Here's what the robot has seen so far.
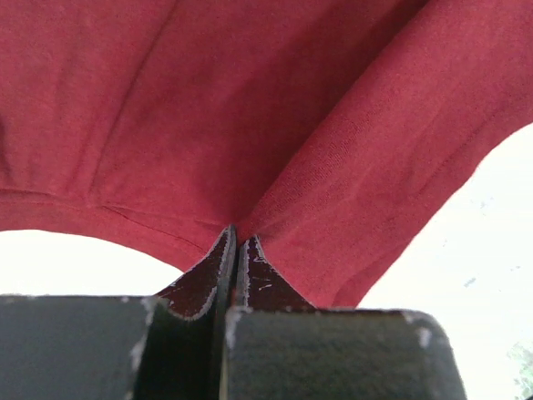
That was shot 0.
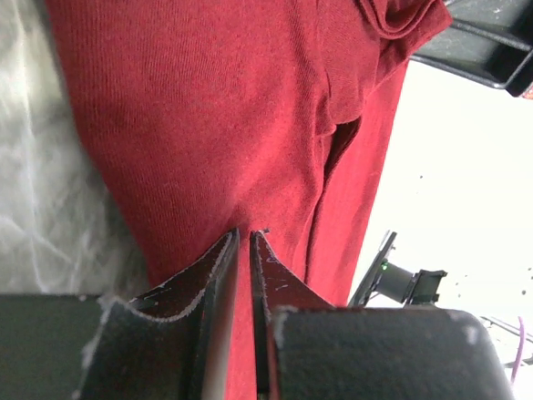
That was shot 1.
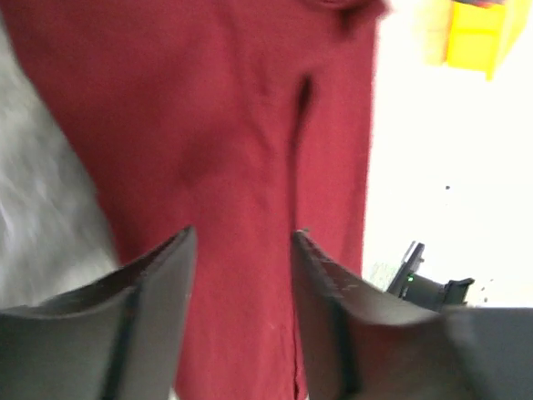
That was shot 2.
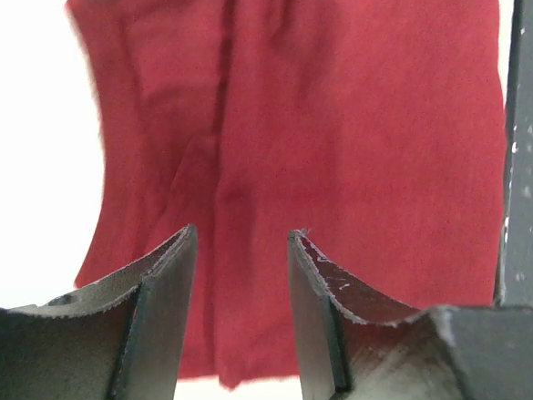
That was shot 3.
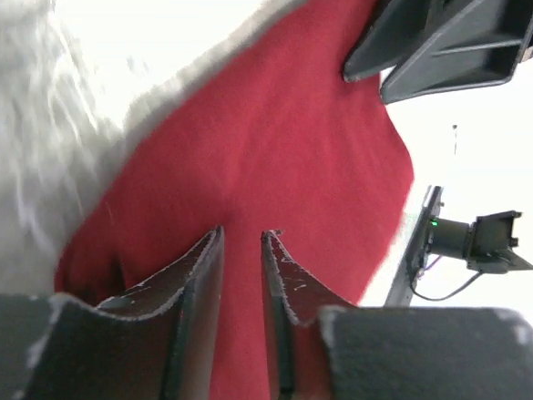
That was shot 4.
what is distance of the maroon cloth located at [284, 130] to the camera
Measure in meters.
0.18 m.

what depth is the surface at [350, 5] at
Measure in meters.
0.21 m.

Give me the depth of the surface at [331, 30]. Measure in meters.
0.20 m.

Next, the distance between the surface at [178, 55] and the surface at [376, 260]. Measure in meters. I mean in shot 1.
0.65 m.

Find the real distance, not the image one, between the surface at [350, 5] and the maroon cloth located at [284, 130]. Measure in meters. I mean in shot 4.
0.10 m.

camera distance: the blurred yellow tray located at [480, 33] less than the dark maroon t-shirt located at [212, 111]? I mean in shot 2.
No.

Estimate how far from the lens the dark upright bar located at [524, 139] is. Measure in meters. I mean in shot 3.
0.25 m.

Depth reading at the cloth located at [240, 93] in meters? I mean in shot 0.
0.18 m.

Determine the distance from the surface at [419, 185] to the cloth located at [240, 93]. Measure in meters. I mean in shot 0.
0.11 m.

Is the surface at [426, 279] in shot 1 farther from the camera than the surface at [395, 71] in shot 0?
Yes.

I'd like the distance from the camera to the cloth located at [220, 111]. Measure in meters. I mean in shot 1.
0.11 m.

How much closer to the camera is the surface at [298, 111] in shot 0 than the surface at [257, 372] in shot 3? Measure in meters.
0.04 m.

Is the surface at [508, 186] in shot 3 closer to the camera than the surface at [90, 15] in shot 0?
No.

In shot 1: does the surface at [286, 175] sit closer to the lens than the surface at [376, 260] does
Yes.

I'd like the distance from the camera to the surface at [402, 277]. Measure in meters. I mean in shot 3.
0.22 m.

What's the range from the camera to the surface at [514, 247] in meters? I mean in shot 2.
0.81 m.

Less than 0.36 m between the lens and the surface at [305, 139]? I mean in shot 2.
Yes.

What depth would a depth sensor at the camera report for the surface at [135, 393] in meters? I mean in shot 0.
0.03 m.

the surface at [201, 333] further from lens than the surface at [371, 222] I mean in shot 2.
No.

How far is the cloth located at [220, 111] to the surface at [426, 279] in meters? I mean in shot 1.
0.63 m.

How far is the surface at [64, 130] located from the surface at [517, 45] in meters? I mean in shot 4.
0.23 m.

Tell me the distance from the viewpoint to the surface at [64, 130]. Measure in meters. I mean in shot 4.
0.11 m.

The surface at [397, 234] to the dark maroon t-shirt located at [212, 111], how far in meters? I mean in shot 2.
0.46 m.

